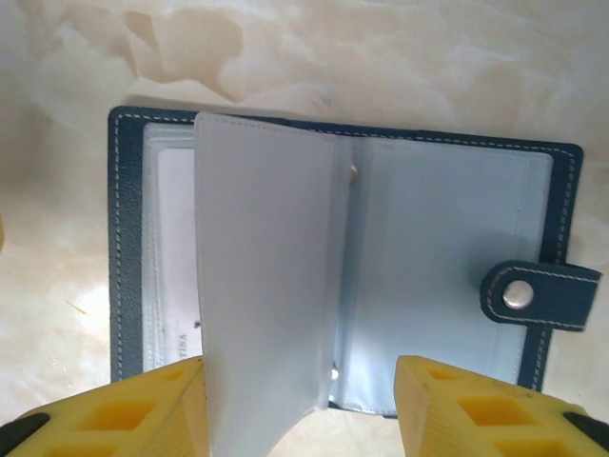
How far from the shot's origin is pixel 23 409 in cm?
14.5

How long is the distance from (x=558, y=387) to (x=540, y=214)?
0.069 meters

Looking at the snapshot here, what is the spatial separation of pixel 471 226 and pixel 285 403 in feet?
0.291

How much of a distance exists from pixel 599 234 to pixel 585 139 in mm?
35

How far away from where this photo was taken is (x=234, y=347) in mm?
92

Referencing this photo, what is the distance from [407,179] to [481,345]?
0.226ft

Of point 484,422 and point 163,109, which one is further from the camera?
point 163,109

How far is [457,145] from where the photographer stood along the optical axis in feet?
0.423

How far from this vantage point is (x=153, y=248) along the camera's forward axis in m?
0.134

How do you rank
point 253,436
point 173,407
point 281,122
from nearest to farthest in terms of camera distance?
point 173,407, point 253,436, point 281,122

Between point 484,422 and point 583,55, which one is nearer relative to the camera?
point 484,422

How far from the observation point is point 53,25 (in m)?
0.124

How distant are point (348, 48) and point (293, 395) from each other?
118 mm

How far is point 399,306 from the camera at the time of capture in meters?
0.137

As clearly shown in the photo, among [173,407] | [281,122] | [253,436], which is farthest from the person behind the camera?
[281,122]

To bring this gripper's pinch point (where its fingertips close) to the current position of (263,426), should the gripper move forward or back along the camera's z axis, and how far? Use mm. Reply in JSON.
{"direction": "forward", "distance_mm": 19}

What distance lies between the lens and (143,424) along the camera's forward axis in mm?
61

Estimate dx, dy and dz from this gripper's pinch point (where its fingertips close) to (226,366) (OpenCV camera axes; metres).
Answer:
(-0.019, -0.003, -0.003)

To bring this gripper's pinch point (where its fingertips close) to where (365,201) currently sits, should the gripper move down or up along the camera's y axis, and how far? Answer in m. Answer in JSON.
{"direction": "up", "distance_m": 0.046}

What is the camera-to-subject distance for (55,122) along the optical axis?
0.422 ft

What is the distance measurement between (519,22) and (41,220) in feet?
0.589

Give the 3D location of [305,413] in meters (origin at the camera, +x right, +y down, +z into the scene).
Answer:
(0.000, 0.068, 0.140)

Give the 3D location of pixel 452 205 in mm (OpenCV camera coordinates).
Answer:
(53, -10, 133)

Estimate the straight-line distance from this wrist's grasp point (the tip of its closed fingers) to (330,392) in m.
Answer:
0.055

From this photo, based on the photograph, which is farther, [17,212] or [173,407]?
[17,212]

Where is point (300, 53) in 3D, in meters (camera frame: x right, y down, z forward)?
(-0.002, -0.060, 0.125)

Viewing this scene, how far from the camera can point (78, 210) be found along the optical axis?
133 millimetres
